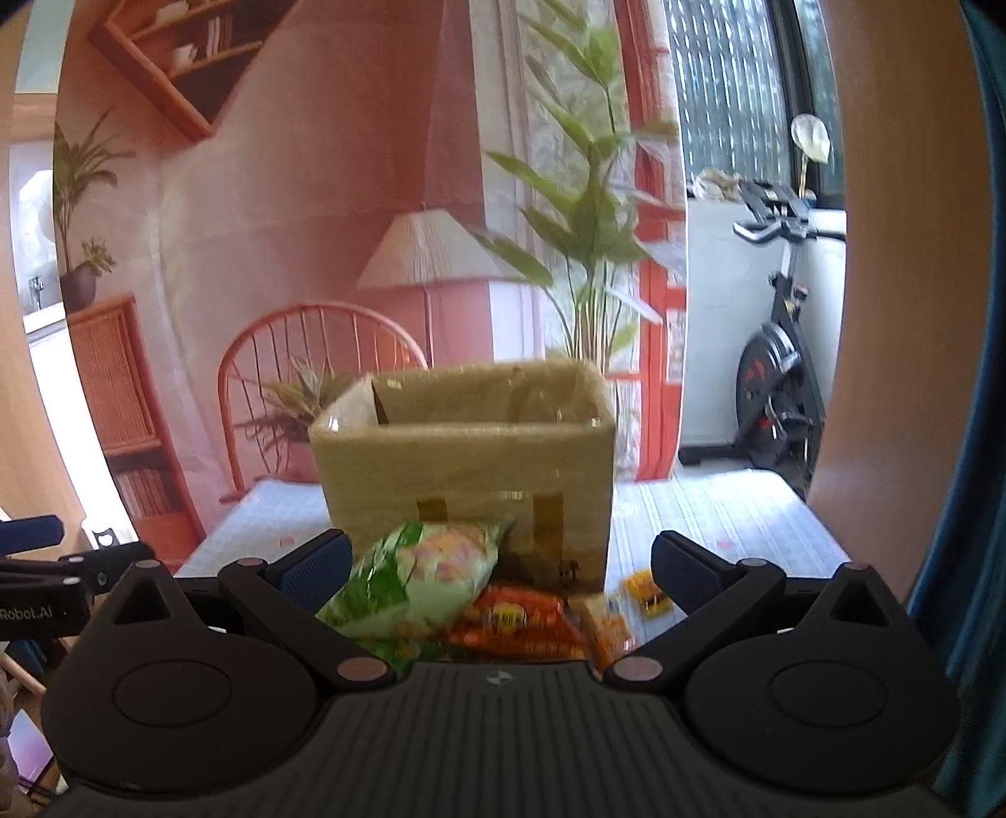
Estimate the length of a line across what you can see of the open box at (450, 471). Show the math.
Actual size ≈ 29.0 cm
Opposite edges: (316, 466), (613, 479)
Size in pixels = √((613 - 316)² + (479 - 466)²) = 297 px
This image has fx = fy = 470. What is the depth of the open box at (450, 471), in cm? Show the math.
Depth = focal length · actual size / size in pixels = 470 · 29.0 / 297 = 45.9 cm
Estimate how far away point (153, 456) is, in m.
0.75
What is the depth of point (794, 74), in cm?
127.3
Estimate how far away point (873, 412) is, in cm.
47.1
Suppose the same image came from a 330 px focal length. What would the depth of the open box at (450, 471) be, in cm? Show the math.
Depth = focal length · actual size / size in pixels = 330 · 29.0 / 297 = 32.2 cm
